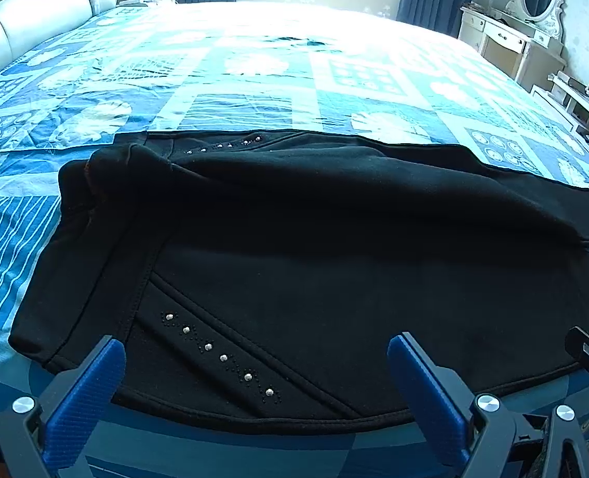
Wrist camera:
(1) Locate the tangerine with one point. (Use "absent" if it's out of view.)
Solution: absent
